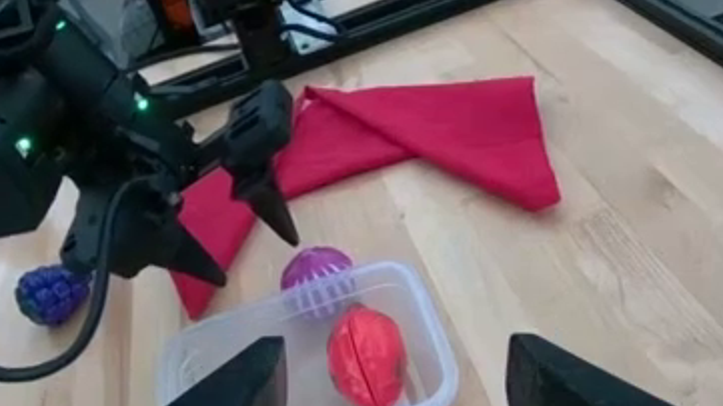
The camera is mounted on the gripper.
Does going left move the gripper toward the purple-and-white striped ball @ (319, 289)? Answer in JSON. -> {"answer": true}
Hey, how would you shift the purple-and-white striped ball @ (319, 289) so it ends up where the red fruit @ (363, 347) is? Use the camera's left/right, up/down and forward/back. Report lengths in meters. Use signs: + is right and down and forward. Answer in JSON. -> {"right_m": 0.027, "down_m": 0.032, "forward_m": -0.044}
